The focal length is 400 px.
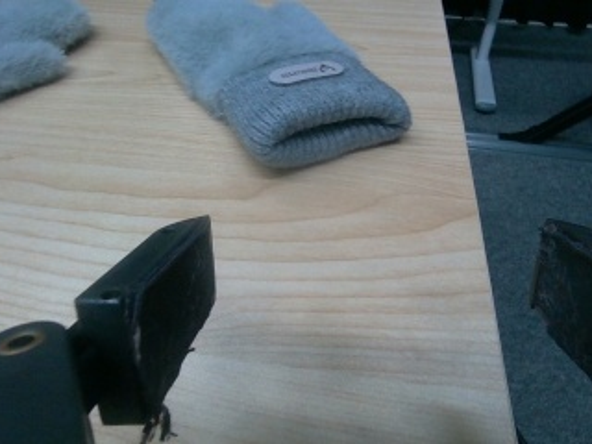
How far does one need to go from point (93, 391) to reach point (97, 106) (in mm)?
222

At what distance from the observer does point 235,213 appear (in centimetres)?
17.7

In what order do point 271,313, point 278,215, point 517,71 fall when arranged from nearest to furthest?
1. point 271,313
2. point 278,215
3. point 517,71

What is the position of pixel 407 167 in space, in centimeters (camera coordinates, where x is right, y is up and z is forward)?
(5.5, 2.7, 19.3)

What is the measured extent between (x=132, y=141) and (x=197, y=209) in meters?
0.070

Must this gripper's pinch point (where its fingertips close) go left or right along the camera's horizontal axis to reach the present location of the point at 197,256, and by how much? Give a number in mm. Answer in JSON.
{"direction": "left", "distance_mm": 40}

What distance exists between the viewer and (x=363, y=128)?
0.192 meters

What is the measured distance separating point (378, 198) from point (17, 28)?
266 mm

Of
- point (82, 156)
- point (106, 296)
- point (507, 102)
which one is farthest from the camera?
point (507, 102)

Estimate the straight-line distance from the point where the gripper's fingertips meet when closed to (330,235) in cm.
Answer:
5.3

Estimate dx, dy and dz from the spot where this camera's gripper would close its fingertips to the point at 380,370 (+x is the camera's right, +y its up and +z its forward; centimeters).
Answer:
(0.7, -4.0, 1.2)

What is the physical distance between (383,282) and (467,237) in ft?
0.140

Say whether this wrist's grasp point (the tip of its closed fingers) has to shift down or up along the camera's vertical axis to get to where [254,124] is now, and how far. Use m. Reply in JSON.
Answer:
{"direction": "up", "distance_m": 0.048}

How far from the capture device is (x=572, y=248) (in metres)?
0.074

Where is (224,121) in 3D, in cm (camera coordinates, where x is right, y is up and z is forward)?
(-3.9, 5.6, 22.9)

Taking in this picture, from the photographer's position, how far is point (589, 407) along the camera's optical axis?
2.188 feet

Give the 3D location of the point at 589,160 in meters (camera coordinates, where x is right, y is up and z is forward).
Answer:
(0.887, 0.188, 1.135)

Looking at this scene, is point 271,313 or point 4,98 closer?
point 271,313

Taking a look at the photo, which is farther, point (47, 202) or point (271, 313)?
point (47, 202)

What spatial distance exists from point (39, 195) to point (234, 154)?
8.9 cm

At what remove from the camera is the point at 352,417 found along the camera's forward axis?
115mm

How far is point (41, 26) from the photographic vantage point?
28.5 cm

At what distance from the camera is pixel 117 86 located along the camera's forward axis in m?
0.264

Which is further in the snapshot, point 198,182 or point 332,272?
point 198,182

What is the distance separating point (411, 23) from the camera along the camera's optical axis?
1.067 ft

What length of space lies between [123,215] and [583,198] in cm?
121.0

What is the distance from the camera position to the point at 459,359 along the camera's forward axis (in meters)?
0.124
